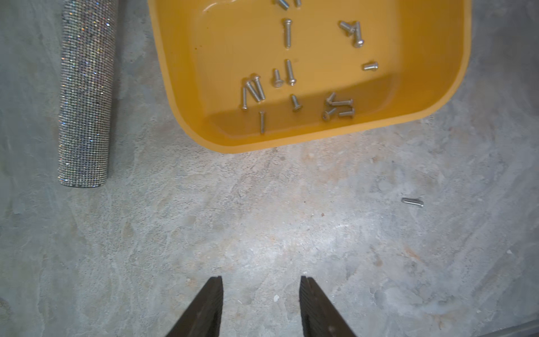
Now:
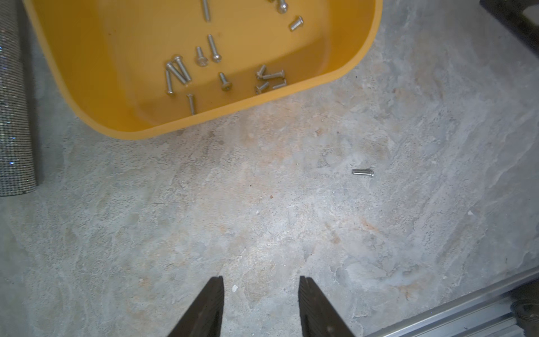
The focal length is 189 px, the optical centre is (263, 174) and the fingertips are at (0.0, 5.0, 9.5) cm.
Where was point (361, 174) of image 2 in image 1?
[411, 203]
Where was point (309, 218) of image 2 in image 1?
[356, 239]
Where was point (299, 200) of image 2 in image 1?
[348, 221]
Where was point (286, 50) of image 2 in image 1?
[356, 82]
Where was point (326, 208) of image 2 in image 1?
[373, 231]
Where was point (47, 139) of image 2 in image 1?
[122, 137]
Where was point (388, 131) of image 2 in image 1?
[439, 165]
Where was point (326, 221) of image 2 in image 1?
[371, 244]
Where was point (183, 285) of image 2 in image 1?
[227, 289]
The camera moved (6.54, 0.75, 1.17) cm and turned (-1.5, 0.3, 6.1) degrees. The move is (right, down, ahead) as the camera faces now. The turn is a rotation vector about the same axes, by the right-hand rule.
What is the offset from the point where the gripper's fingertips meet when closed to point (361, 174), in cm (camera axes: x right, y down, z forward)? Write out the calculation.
Same point in image 1: (411, 203)
Lens distortion: small
With the camera's turn undone = (411, 203) rotated by (1.5, -0.3, -6.1) degrees = (411, 182)
Shift in x = 411 − 361 = 50 px
Pixels from centre = 411 − 263 = 148 px
Depth = (focal length × move right − pixels from centre × move ahead) / shift = (189 × 6.54 − 148 × 1.17) / 50 = (1236.06 − 173.16) / 50 = 1062.9 / 50 = 21.3 cm
Right of the camera = (x − centre x) × depth / focal length = (361 − 263) × 21.3 / 189 = 11.0 cm
Down from the camera = (y − centre y) × depth / focal length = (174 − 174) × 21.3 / 189 = 0.0 cm
Offset = (right, down, depth) − fingertips = (11.0, 0.0, 21.3) − (0.0, 5.0, 9.5) = (11.0, -5.0, 11.8) cm
If I closed now, would that point be between the fingertips? no
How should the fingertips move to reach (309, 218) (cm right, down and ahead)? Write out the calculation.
Same point in image 1: (356, 239)
Lens distortion: small
With the camera's turn undone = (356, 239) rotated by (1.5, -0.3, -6.1) degrees = (360, 223)
Shift in x = 360 − 309 = 51 px
Pixels from centre = 360 − 263 = 97 px
Depth = (focal length × move right − pixels from centre × move ahead) / shift = (189 × 6.54 − 97 × 1.17) / 51 = (1236.06 − 113.49) / 51 = 1122.57 / 51 = 22.0 cm
Right of the camera ≈ 5.4 cm
Down from the camera ≈ 4.8 cm
Offset = (right, down, depth) − fingertips = (5.4, 4.8, 22.0) − (0.0, 5.0, 9.5) = (5.4, -0.2, 12.5) cm
If I closed now, would that point be between the fingertips? no
